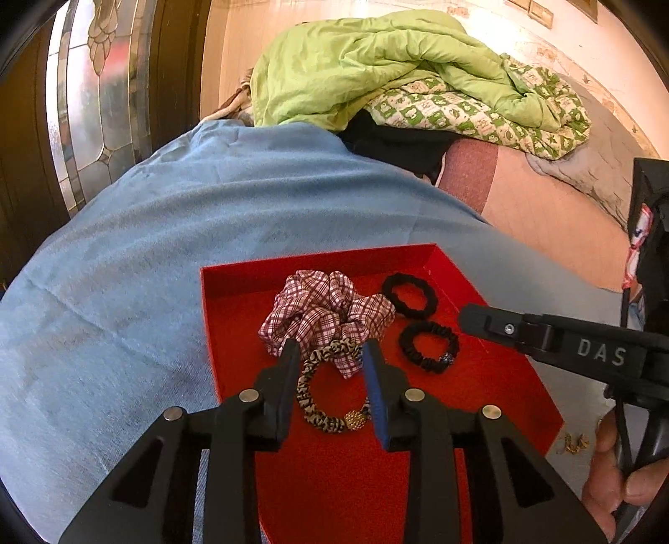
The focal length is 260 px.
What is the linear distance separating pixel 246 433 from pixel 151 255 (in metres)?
0.213

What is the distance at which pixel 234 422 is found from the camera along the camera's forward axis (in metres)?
0.063

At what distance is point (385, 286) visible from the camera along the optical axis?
0.237 meters

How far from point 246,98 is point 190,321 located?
574mm

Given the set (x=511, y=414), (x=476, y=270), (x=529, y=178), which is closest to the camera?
(x=511, y=414)

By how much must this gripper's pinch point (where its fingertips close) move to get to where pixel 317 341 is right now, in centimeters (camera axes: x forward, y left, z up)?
(3.5, 1.0, -0.6)

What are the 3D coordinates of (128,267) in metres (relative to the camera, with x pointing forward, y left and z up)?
(0.186, 0.192, 0.011)

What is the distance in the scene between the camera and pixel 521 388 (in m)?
0.177

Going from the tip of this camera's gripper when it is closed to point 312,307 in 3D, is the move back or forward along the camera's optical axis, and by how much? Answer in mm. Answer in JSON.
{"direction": "forward", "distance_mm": 38}

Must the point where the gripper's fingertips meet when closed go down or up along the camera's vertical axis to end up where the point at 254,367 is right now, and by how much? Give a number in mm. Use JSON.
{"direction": "down", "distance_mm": 25}

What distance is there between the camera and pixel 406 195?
0.411 metres

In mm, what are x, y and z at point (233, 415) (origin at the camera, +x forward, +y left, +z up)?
(65, 30, -41)

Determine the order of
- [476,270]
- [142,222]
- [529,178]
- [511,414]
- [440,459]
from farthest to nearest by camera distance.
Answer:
[529,178]
[476,270]
[142,222]
[511,414]
[440,459]

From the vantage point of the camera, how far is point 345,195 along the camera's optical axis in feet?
1.166

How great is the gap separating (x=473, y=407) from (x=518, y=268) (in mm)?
305

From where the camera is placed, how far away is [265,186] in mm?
315

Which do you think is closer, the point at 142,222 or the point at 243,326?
the point at 243,326

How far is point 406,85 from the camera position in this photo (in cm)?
44.2

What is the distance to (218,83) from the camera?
2.341 feet

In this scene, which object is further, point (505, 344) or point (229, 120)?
point (229, 120)

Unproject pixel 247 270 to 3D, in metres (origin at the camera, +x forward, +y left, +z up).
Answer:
(0.188, 0.065, 0.007)

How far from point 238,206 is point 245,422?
0.265 m

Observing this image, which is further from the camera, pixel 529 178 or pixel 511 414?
pixel 529 178

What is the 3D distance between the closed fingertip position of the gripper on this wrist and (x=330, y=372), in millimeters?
50

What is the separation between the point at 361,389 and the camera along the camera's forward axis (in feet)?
0.547

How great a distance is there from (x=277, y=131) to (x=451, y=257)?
1.274ft

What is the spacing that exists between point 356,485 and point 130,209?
35.4 centimetres
